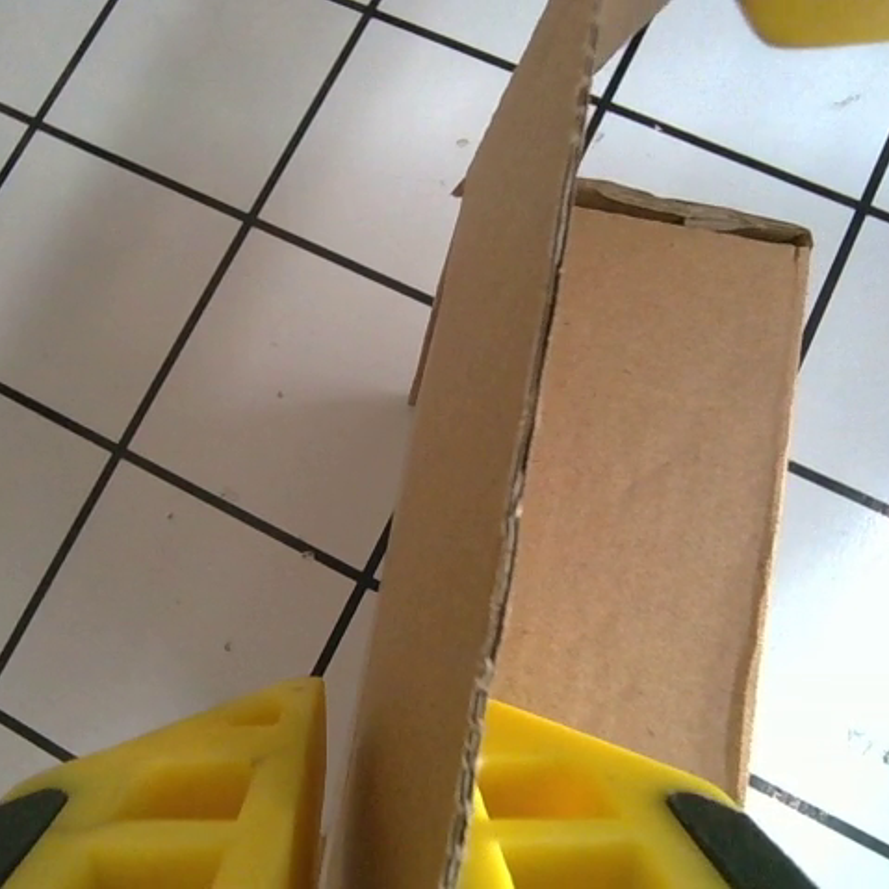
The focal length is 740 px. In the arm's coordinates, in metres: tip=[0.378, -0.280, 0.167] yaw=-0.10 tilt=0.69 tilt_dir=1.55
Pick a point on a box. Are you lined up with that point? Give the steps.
Box: at (585, 522)
Spot straight below the gripper: (389, 653)
Gap right in the image ~ 0.031 m
Gap up in the image ~ 0.025 m
Image right, in the arm's axes = (cos(yaw), sin(yaw)) = (cos(-0.10), sin(-0.10)) = (0.995, -0.100)
Image up, in the arm's axes = (-sin(yaw), cos(yaw)) = (0.100, 0.995)
Move = gap right * image right + gap up * image up = 0.031 * (0.995, -0.100) + 0.025 * (0.100, 0.995) = (0.033, 0.022) m
New position = tip + move = (0.378, -0.280) + (0.033, 0.022) = (0.411, -0.258) m
Distance to move = sqrt(0.033**2 + 0.022**2) = 0.040 m
Lined up (within 0.02 m)? 0.040 >= 0.02, so no
